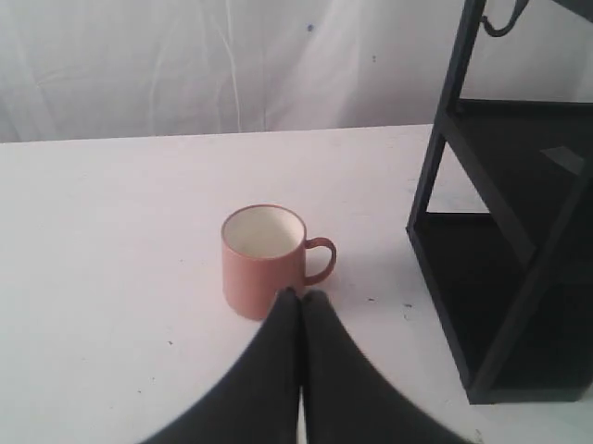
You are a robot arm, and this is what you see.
<question>Is it the spot at (296, 326) or the hook at (498, 31) that's closer to the camera?</question>
<answer>spot at (296, 326)</answer>
<question>distance camera the spot at (43, 39)
Report lengths in millimeters. Roughly is fine.</question>
<answer>701</answer>
<question>If you stretched a string from the mug at (264, 259) straight to the hook at (498, 31), how long would it be, in millimeters? Roughly is fine.</question>
<answer>262</answer>
<question>How much distance separates the camera from the mug at (264, 259), in millimeters? Roughly is fine.</question>
<answer>401</answer>
<question>how about the spot at (563, 279), is it farther than 800 millimeters from the camera</question>
<answer>No</answer>
<question>Is the spot at (356, 105) farther from the camera than the spot at (296, 248), or is it the other way around?</question>
<answer>spot at (356, 105)</answer>
<question>Report the depth value at the spot at (448, 411). Report lengths in millimeters. Roughly is fine.</question>
<answer>395</answer>
<question>i need the depth for the spot at (302, 323)
Report lengths in millimeters. Roughly is fine.</question>
<answer>97</answer>
